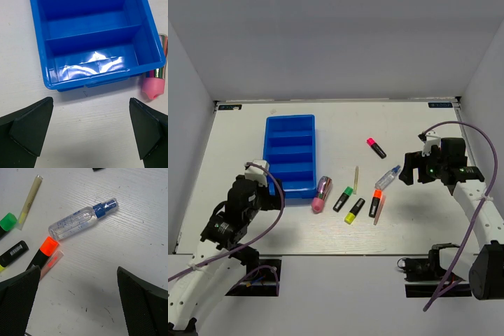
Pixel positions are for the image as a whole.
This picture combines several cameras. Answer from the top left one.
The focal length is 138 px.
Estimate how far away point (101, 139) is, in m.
0.281
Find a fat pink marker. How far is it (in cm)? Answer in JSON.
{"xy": [156, 78], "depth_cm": 26.6}
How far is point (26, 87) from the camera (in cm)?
28.3
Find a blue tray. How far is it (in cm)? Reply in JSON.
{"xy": [42, 52], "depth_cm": 21.9}
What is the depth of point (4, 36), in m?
0.294
